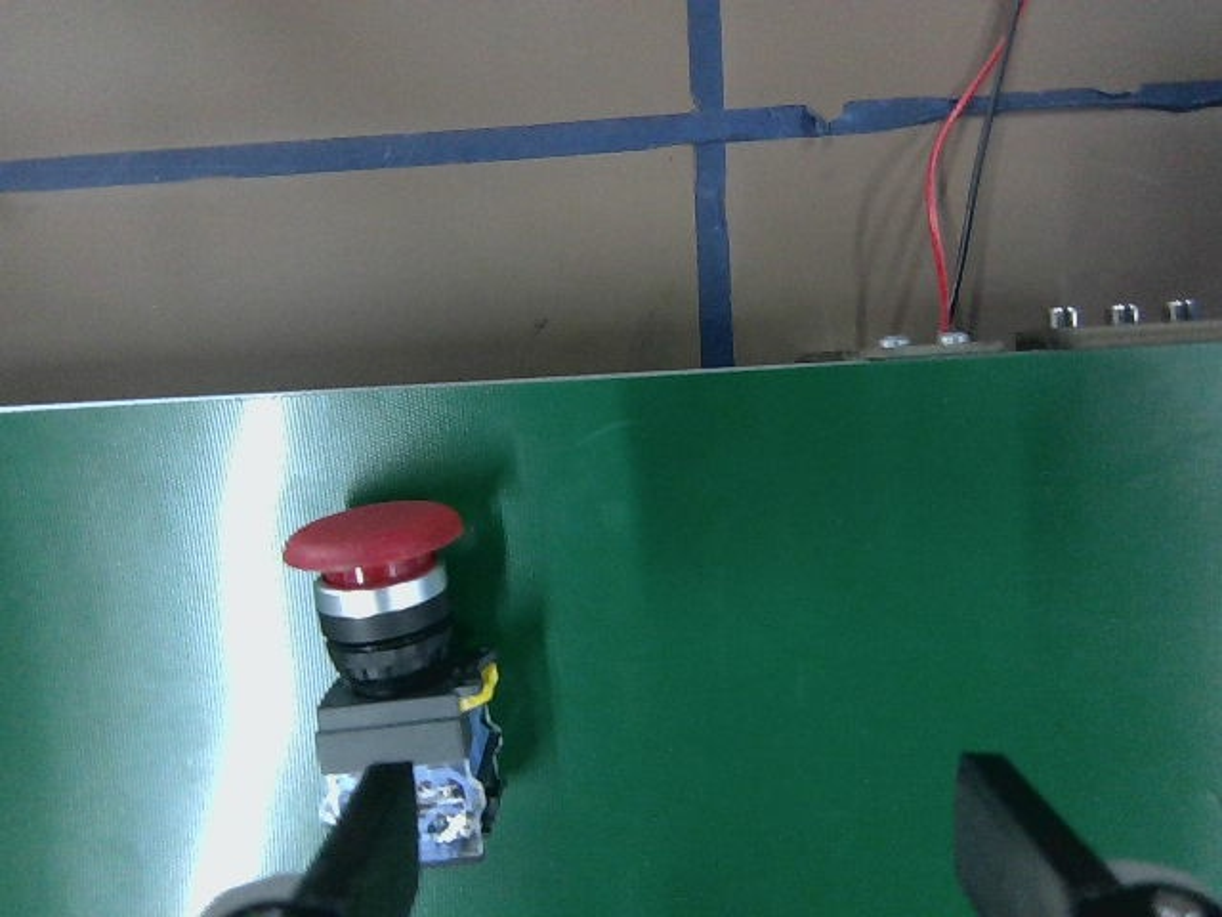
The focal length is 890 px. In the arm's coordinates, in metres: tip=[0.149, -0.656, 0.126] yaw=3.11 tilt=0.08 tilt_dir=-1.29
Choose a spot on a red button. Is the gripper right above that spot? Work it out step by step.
Red button: pixel (371, 545)
Spot straight below the gripper: (669, 681)
Gap right in the image: about -0.065 m
Gap up in the image: about 0.039 m
Image right, in the arm's axes = (cos(yaw), sin(yaw)) = (cos(3.11), sin(3.11)) = (-1.000, 0.032)
Image up, in the arm's axes = (-sin(yaw), cos(yaw)) = (-0.032, -1.000)
Move = gap right * image right + gap up * image up = -0.065 * (-1.000, 0.032) + 0.039 * (-0.032, -1.000) = (0.064, -0.041) m
Target = tip + move = (0.149, -0.656) + (0.064, -0.041) = (0.213, -0.697) m
Length of the move = sqrt(0.064^2 + (-0.041)^2) = 0.076 m
Lined up (within 0.02 m)? 0.076 >= 0.02, so no
